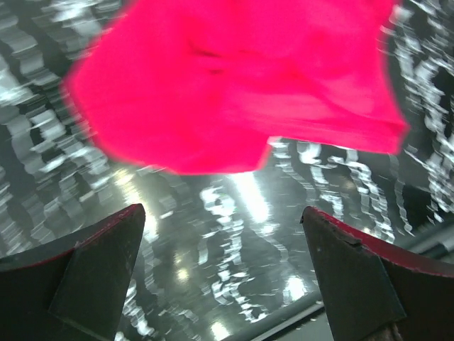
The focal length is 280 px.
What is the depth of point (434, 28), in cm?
33.9
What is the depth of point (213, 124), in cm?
29.7
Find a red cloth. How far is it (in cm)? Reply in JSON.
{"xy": [185, 88], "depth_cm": 28.8}
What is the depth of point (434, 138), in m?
0.37
